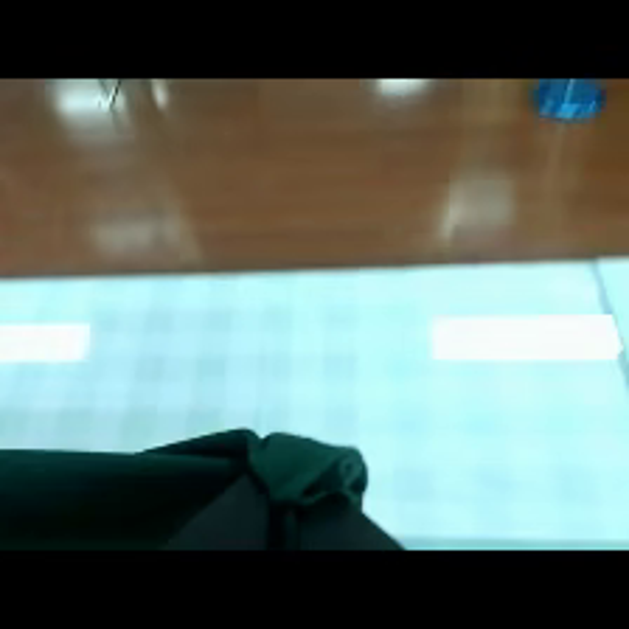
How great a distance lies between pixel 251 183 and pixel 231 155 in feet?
0.24

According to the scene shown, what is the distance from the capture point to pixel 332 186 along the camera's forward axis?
93.2cm

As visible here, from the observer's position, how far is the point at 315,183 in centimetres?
93.9

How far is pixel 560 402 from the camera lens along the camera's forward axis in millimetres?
700

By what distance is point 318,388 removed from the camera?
0.74 meters

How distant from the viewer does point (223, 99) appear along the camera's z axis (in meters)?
1.08

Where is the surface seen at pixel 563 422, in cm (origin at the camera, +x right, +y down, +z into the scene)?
(30.9, 7.8, 68.7)

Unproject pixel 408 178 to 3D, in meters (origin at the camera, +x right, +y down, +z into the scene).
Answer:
(0.194, -0.246, 0.924)

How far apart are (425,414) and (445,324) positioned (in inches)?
4.97

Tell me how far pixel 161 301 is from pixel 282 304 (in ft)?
0.53

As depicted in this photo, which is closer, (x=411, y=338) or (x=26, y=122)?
(x=411, y=338)

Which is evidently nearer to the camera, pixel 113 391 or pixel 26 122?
pixel 113 391

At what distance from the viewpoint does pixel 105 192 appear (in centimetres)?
97.9

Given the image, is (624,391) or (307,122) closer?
(624,391)

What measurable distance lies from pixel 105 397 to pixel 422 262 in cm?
43.5

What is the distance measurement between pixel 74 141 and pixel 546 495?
2.873 ft

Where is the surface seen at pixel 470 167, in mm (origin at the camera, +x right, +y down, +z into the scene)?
(282, -262, 923)

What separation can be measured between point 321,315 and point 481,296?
0.650 ft

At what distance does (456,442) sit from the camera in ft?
2.26

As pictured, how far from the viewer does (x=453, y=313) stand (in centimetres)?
78.3

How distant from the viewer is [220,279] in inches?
33.67
